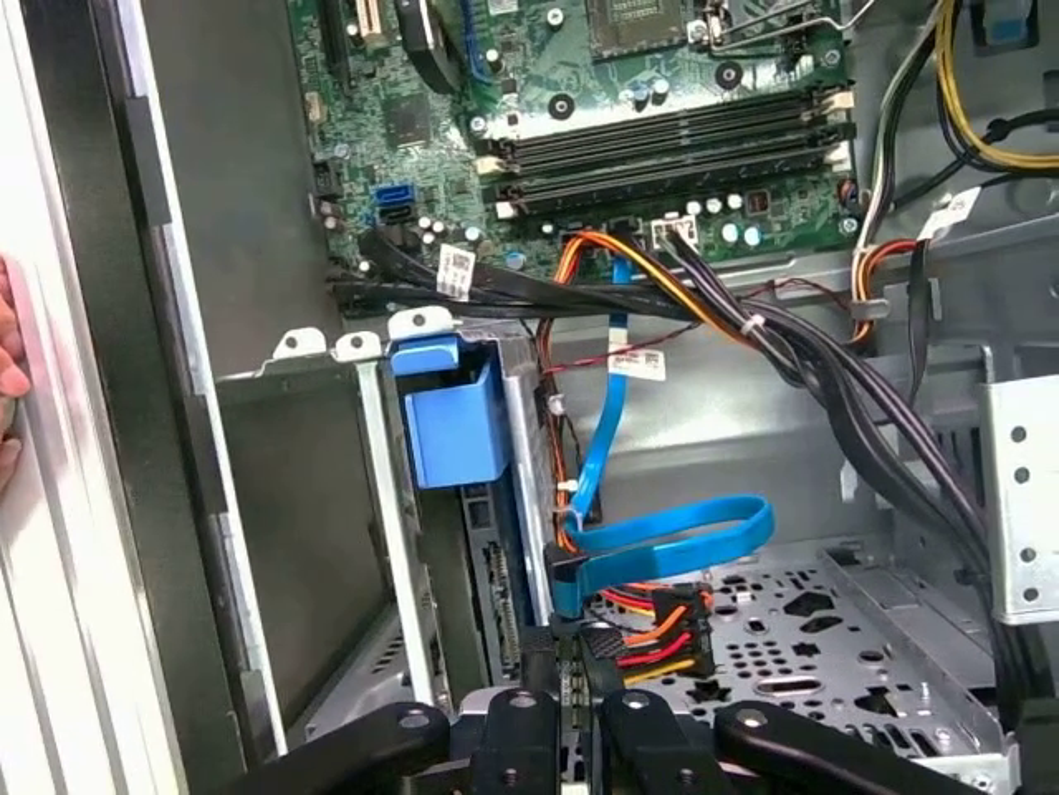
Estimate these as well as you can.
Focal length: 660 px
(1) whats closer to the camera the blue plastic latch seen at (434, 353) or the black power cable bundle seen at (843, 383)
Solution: blue plastic latch
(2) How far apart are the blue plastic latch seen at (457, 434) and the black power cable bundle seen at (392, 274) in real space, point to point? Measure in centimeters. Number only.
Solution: 11.2
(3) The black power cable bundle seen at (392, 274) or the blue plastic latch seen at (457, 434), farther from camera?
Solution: black power cable bundle
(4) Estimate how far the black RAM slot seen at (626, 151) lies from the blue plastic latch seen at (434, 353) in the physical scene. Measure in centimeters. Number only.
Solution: 17.3
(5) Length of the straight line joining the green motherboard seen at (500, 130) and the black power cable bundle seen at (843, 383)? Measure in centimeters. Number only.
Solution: 18.8
